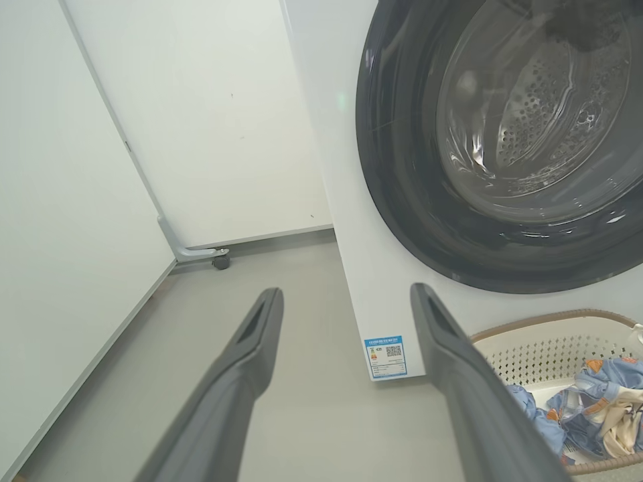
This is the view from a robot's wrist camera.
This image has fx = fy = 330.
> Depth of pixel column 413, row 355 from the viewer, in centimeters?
56.7 centimeters
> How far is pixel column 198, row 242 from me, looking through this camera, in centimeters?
121.2 centimeters
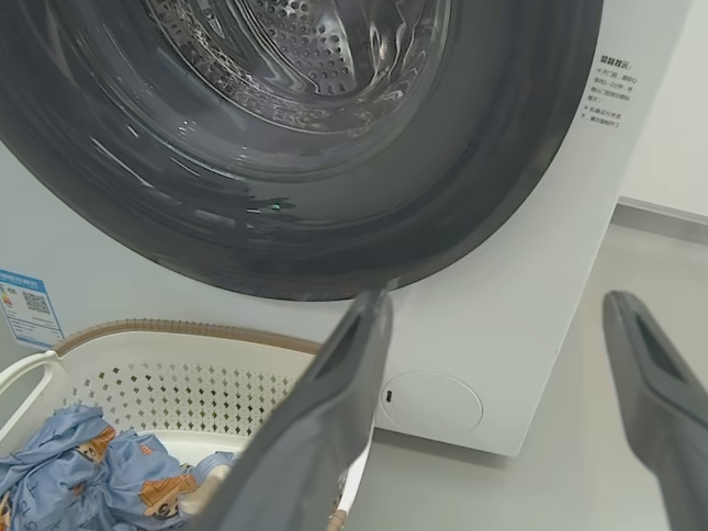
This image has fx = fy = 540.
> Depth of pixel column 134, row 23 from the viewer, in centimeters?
44.2 centimeters
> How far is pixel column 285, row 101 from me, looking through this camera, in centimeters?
45.2 centimeters
